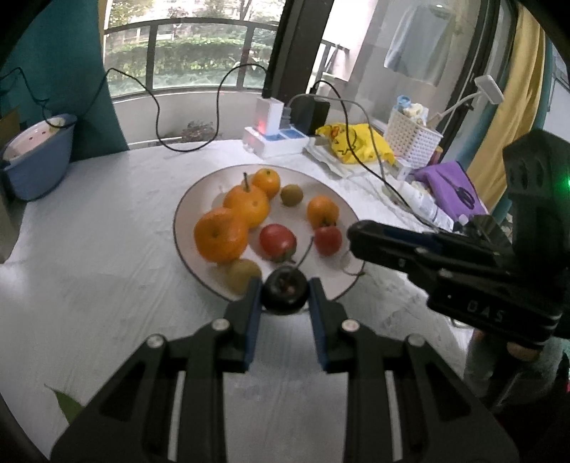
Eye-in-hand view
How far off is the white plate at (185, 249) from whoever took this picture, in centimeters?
Approximately 15.3cm.

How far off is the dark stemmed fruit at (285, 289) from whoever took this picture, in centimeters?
Approximately 10.8cm.

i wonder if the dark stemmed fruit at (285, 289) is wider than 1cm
Yes.

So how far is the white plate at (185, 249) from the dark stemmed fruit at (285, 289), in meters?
Approximately 0.089m.

